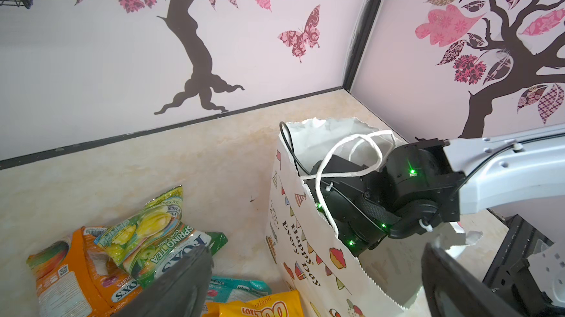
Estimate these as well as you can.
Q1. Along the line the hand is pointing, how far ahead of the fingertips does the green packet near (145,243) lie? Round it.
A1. Around 17 centimetres forward.

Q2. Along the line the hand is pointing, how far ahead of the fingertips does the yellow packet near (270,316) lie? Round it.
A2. Around 10 centimetres forward.

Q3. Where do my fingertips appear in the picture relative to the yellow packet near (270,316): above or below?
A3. The fingertips appear above the yellow packet near (270,316) in the picture.

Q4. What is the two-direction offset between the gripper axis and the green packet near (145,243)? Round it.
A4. To line the gripper up with the green packet near (145,243) in its own frame, it should move 26 centimetres left and 21 centimetres down.

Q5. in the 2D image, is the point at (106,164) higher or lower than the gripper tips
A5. The point at (106,164) is higher in the 2D image.

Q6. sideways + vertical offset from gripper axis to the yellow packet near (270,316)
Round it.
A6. Move the gripper 6 centimetres left and 25 centimetres down.

